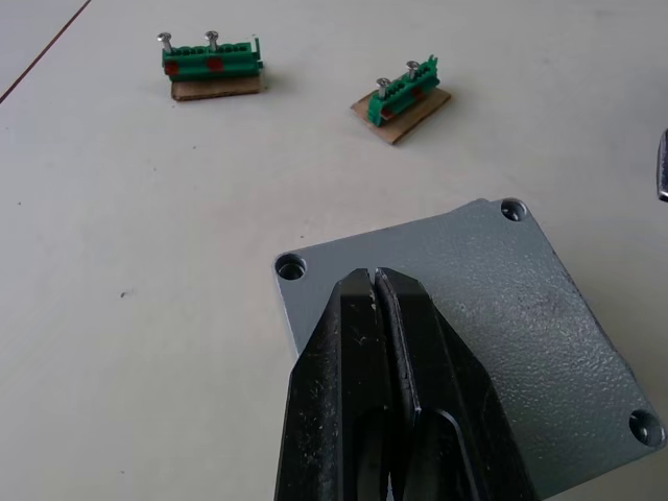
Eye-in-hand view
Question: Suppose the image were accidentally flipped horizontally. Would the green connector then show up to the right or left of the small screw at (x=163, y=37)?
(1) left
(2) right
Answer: (1)

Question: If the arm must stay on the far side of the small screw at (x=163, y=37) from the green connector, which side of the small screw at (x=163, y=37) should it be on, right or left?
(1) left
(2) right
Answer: (1)

